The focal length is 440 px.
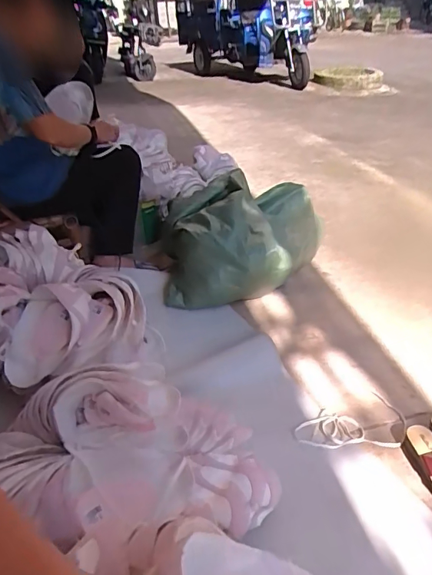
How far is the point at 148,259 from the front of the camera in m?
1.63

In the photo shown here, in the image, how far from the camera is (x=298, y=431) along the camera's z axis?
996 mm

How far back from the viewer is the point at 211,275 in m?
1.34

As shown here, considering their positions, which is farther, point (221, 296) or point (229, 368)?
point (221, 296)

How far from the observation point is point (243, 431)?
2.833ft

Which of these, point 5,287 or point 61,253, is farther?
point 61,253

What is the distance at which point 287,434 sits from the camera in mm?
986

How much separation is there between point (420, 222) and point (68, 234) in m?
1.43

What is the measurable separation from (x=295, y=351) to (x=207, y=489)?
21.40 inches

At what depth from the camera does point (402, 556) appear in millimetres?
771

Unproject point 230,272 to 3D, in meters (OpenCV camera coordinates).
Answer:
(0.046, -0.045, 1.314)

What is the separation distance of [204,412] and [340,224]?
1298mm

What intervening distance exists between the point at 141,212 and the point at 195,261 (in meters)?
0.38

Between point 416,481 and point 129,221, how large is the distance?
1.11 m

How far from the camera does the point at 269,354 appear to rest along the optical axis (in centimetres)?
116.6

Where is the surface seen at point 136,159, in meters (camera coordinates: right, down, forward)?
(-0.259, -0.422, 1.484)

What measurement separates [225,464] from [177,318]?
0.63 m

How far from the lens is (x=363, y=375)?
1156mm

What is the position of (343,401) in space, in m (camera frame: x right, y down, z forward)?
(0.313, 0.279, 1.073)

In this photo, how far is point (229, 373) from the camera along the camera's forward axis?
1113mm

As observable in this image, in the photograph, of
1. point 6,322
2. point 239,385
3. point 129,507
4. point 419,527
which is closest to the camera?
point 129,507

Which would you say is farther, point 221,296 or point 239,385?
point 221,296

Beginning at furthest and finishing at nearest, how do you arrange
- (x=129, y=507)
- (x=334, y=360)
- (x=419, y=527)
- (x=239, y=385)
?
1. (x=334, y=360)
2. (x=239, y=385)
3. (x=419, y=527)
4. (x=129, y=507)
